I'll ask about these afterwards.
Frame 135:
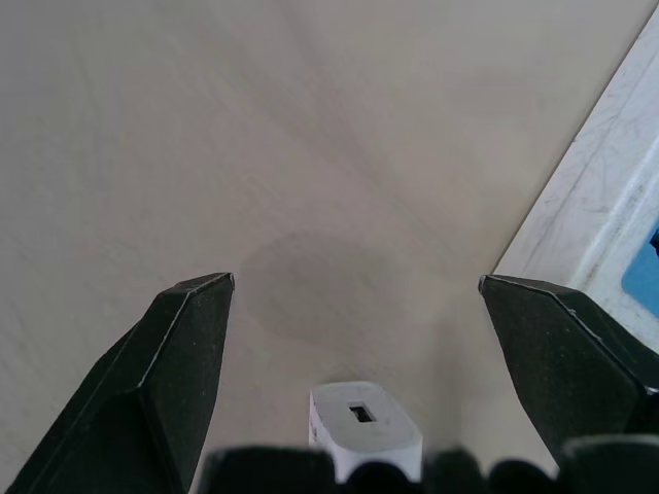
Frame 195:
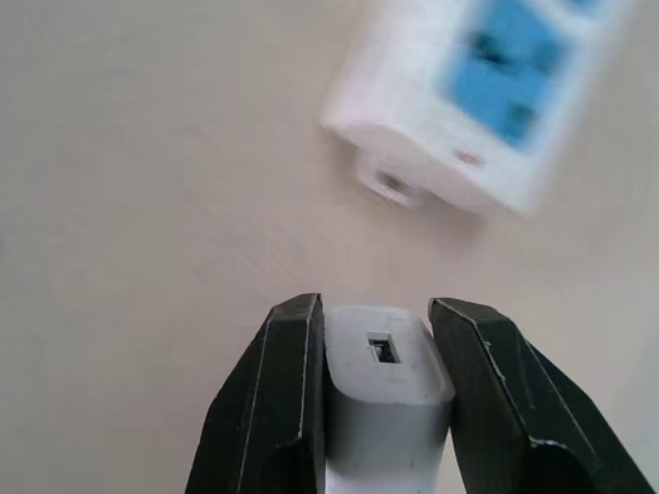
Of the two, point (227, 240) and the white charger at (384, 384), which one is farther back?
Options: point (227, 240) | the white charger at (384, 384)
point (227, 240)
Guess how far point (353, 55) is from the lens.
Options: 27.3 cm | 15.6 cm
15.6 cm
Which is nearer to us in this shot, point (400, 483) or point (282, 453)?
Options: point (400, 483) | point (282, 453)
point (282, 453)
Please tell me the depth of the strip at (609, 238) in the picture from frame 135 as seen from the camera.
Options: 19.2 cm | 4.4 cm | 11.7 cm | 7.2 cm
11.7 cm
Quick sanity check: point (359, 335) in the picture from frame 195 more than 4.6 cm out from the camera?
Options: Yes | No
Yes
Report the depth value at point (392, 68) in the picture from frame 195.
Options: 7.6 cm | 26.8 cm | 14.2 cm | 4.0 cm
14.2 cm
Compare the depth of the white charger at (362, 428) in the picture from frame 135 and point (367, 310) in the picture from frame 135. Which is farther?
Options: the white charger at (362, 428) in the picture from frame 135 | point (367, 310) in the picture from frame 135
point (367, 310) in the picture from frame 135
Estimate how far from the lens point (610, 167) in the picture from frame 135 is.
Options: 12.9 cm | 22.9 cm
12.9 cm
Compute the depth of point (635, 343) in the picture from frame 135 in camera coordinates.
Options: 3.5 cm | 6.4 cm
6.4 cm
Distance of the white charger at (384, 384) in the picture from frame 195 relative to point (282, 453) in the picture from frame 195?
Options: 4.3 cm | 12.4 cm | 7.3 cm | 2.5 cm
2.5 cm
